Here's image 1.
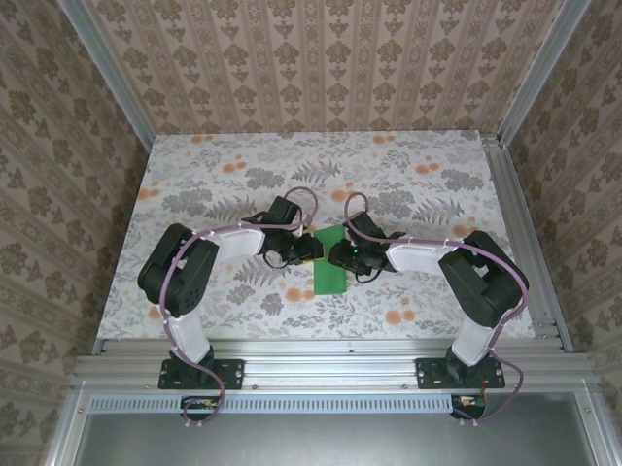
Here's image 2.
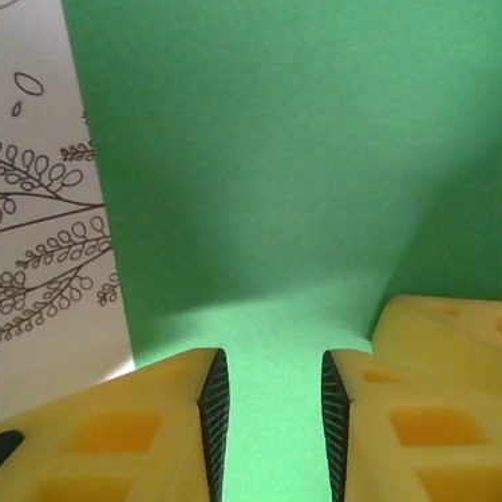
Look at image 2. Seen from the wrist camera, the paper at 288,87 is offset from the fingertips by 0.002 m right.
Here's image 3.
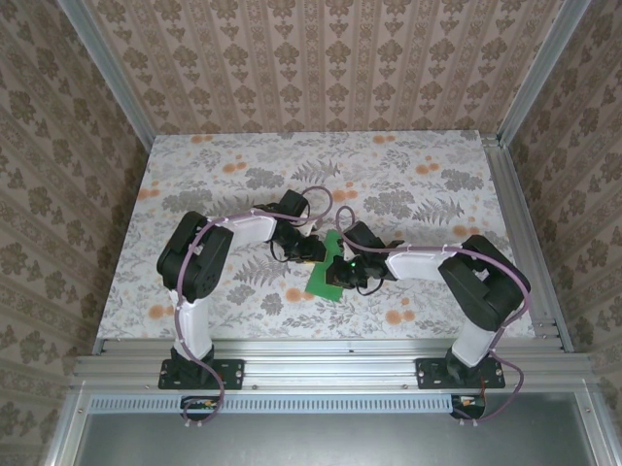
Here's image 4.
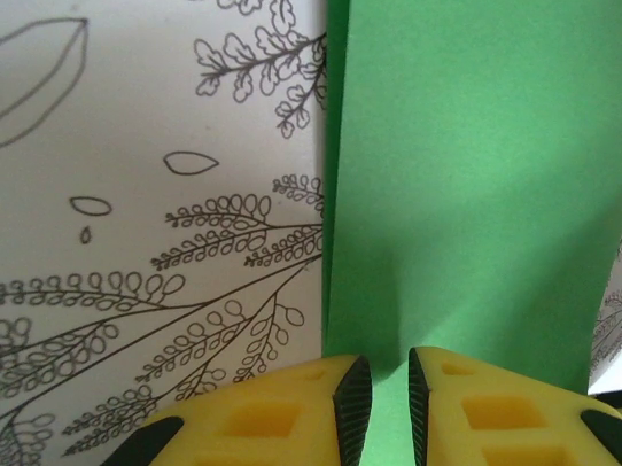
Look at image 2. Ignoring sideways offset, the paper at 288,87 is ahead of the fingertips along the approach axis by 0.024 m.
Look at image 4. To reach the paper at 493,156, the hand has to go right.
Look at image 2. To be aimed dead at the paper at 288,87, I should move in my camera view up.
